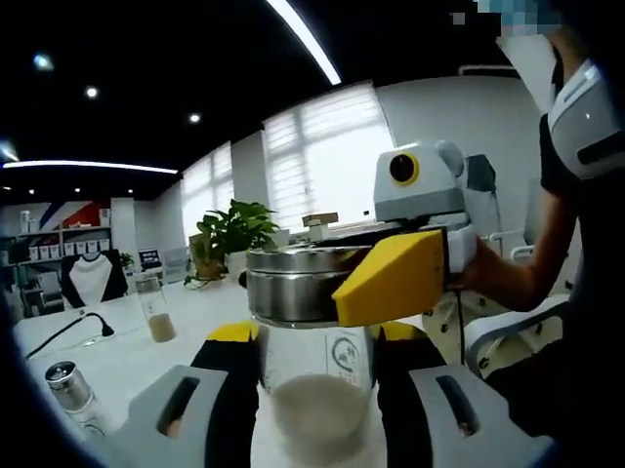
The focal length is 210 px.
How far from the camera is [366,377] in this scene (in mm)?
73

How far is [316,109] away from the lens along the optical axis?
2.42 m

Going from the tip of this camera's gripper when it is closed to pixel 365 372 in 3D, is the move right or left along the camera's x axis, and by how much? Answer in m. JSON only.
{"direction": "right", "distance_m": 0.023}

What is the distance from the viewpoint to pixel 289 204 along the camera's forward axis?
266.9cm

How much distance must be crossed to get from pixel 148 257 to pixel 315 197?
270.1 centimetres

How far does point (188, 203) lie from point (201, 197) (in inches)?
19.18

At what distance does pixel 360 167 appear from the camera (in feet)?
7.52

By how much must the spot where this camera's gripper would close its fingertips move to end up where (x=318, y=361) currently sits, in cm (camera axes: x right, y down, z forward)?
(0.3, 0.0, -5.5)

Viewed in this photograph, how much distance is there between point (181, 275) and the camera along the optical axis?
2013 mm

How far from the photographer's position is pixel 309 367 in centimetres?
6.9

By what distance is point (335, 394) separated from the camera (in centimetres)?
6.7

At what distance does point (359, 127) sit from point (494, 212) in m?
1.82

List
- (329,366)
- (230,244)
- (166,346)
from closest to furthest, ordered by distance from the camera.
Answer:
(329,366), (166,346), (230,244)

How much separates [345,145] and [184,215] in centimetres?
351.1

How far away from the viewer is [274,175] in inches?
107.58

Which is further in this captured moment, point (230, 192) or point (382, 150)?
point (230, 192)

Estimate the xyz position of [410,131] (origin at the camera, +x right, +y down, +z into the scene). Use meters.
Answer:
(1.059, -1.173, 1.992)

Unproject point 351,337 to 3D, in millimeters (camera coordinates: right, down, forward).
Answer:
(13, 41, 72)

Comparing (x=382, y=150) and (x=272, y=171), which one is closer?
(x=382, y=150)

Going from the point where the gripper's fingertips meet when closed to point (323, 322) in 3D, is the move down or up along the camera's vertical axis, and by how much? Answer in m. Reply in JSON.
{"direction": "up", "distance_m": 0.018}

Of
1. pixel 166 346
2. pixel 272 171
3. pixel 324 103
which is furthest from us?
pixel 272 171

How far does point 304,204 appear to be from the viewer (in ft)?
8.51

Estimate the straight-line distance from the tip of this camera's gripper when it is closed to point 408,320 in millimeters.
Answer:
225

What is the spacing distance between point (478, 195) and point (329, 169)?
1.73 metres

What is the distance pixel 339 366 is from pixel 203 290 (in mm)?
849

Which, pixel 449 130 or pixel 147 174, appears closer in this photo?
pixel 449 130

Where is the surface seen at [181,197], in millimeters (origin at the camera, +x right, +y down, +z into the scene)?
(-2992, -766, 3689)
